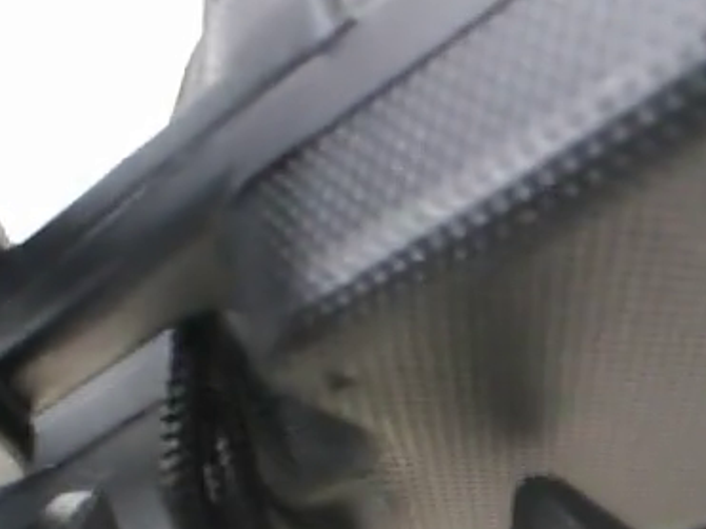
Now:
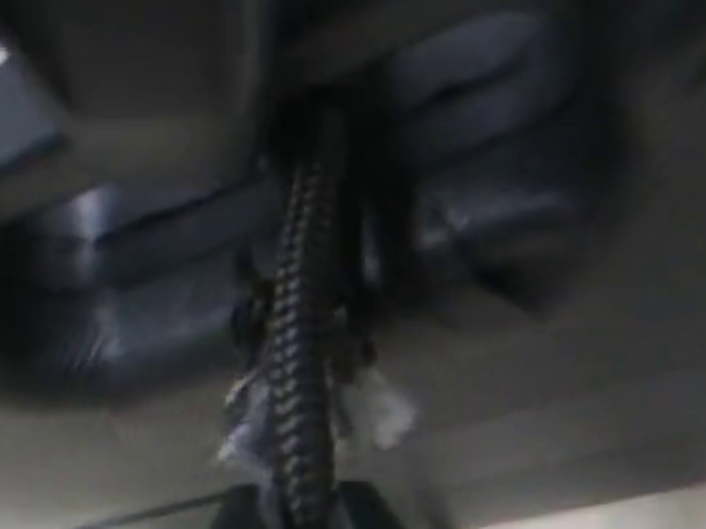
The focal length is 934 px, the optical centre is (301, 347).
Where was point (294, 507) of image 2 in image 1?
on the gripper
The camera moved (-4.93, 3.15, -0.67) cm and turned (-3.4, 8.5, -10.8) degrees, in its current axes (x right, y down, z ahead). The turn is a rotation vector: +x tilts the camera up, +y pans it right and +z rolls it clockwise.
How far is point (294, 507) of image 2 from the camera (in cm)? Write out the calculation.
Match in image 1: it moves with the camera, so can't triangulate
Estimated depth ≈ 10.7 cm
